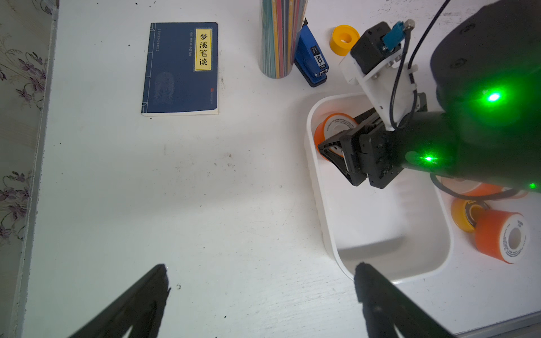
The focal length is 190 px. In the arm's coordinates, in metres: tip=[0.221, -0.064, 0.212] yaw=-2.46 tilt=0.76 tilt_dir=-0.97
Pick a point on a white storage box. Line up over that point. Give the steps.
White storage box: pixel (386, 228)
Spot straight below the gripper: (258, 242)
Gap right in the picture ≈ 0.204 m
Gap up in the picture ≈ 0.018 m
Picture right, in the arm's axes = (cos(yaw), sin(yaw)) = (cos(-2.46), sin(-2.46)) = (-0.777, -0.630)
Picture up, in the arm's axes = (-sin(yaw), cos(yaw)) = (0.630, -0.777)
Move = gap right × picture right + gap up × picture up = 0.204 × (-0.777, -0.630) + 0.018 × (0.630, -0.777) = (-0.147, -0.143) m
Target = tip + move = (0.221, -0.064) + (-0.147, -0.143) = (0.074, -0.207) m
Distance to move = √((-0.147)² + (-0.143)²) = 0.205 m
Lined up before the move (within 0.02 m)? 0.205 ≥ 0.02, so no
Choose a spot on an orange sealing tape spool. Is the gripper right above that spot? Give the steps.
Orange sealing tape spool: pixel (339, 122)
Spot straight below the gripper: (258, 242)
Gap right in the picture ≈ 0.125 m
Gap up in the picture ≈ 0.169 m
Picture right, in the arm's axes = (cos(yaw), sin(yaw)) = (cos(-2.46), sin(-2.46)) = (-0.777, -0.630)
Picture up, in the arm's axes = (-sin(yaw), cos(yaw)) = (0.630, -0.777)
Move = gap right × picture right + gap up × picture up = 0.125 × (-0.777, -0.630) + 0.169 × (0.630, -0.777) = (0.009, -0.210) m
Target = tip + move = (0.221, -0.064) + (0.009, -0.210) = (0.230, -0.274) m
Distance to move = √(0.009² + (-0.210)²) = 0.210 m
Lined up (within 0.02 m)? 0.210 ≥ 0.02, so no
